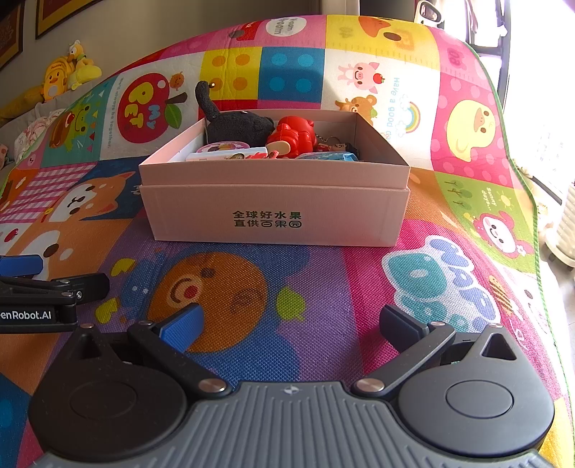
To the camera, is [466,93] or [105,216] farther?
[466,93]

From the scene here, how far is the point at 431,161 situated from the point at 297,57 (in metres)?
0.283

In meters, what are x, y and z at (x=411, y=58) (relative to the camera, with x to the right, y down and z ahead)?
(0.201, -0.305, 0.335)

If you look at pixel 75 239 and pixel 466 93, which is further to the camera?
pixel 466 93

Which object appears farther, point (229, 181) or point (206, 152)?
point (206, 152)

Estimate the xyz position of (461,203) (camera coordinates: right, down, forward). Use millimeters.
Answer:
(267, -60, 353)

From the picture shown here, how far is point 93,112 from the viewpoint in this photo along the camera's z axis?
372 millimetres

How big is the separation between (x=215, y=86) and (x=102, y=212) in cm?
26.2

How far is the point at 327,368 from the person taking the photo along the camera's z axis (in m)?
0.128

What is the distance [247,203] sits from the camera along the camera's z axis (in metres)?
0.182

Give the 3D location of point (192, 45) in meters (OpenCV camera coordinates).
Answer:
(-0.175, -0.353, 0.362)

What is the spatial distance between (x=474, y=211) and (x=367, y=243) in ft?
0.901

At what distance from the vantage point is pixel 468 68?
0.328 meters

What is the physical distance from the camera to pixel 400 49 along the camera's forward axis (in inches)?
13.11

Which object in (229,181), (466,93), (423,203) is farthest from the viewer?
(466,93)

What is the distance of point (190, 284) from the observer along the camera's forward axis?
0.172 m

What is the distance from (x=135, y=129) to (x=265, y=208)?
0.371 meters

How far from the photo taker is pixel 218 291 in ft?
0.553

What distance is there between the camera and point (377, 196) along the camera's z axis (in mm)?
176

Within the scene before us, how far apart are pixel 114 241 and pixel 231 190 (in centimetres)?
13.1

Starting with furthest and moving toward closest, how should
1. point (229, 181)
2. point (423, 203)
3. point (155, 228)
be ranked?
point (423, 203) > point (155, 228) > point (229, 181)

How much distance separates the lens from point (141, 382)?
52mm

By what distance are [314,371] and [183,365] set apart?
82 mm
